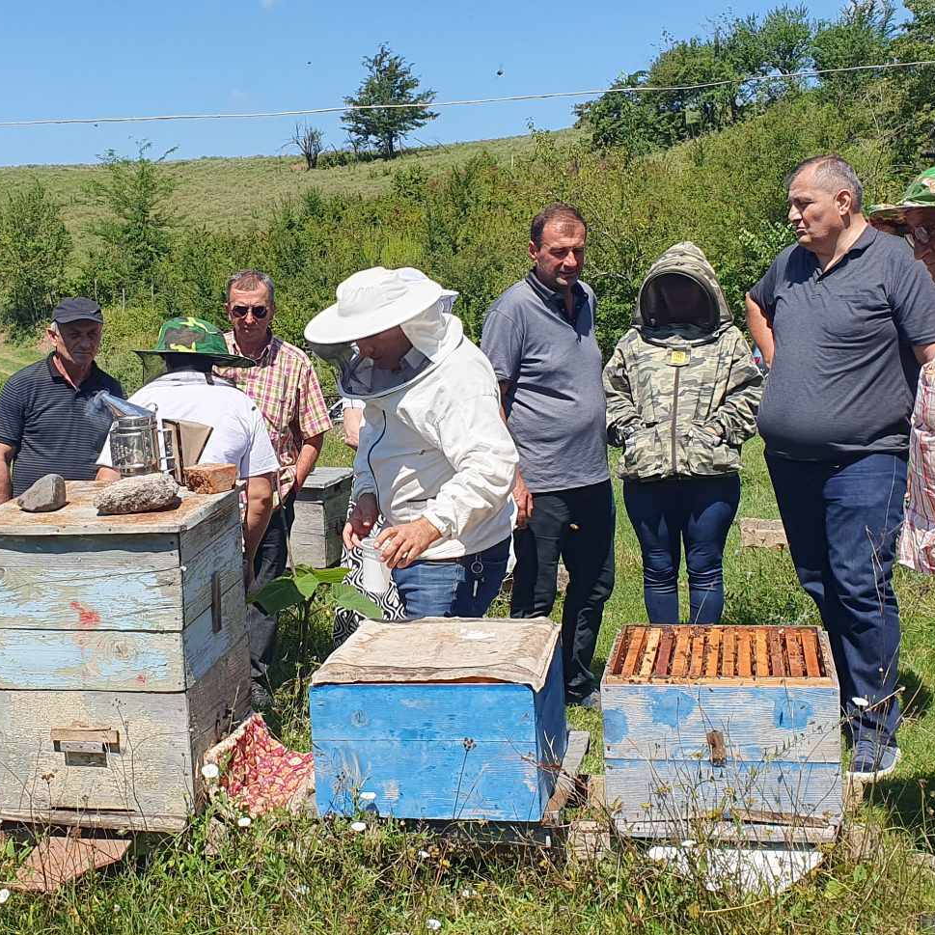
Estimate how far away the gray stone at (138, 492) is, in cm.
342.8
